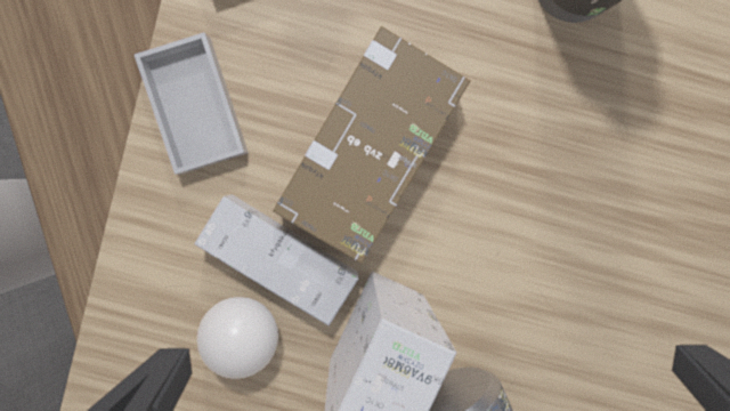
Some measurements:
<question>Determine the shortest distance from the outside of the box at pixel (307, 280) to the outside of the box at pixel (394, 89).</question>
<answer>Approximately 9 mm.</answer>
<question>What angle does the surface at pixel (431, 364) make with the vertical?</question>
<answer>Approximately 90°.</answer>
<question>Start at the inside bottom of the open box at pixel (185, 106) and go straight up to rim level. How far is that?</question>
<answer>Approximately 12 mm.</answer>
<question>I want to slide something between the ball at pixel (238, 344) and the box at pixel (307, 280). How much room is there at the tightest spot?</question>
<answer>Approximately 10 mm.</answer>
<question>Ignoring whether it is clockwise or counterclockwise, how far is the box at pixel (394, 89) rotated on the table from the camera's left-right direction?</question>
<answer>Approximately 59°.</answer>
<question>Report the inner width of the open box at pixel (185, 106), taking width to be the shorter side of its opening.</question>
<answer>Approximately 35 mm.</answer>
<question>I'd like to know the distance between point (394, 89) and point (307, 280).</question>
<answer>Approximately 110 mm.</answer>
